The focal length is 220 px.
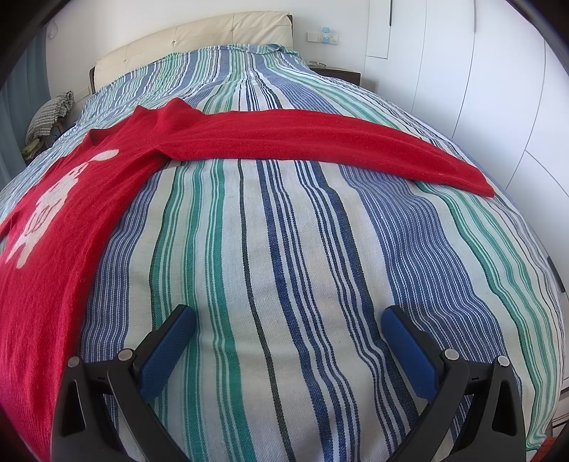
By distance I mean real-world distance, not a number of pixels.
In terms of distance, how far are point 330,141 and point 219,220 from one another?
114mm

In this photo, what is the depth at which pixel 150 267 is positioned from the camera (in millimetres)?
108

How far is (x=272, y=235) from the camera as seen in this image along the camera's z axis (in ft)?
0.399

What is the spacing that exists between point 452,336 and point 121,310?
17.0cm

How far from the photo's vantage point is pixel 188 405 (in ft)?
0.221

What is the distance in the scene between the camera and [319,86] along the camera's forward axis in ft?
1.137

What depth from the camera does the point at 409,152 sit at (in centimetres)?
15.7

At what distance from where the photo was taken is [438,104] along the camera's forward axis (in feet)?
2.422

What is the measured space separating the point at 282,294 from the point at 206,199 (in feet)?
0.294

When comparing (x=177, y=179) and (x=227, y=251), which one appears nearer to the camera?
(x=227, y=251)

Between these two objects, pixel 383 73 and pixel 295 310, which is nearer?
pixel 295 310

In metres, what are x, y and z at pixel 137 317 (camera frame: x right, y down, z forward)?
(-0.075, 0.037, 0.088)

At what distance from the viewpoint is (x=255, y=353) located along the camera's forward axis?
84 millimetres

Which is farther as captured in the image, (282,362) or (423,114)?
(423,114)

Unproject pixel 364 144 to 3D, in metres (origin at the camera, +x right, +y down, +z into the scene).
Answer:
(0.067, -0.085, 0.165)

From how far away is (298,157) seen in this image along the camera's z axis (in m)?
0.166

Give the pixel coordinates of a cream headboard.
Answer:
(192, 38)

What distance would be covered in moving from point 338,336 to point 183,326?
6.9 centimetres
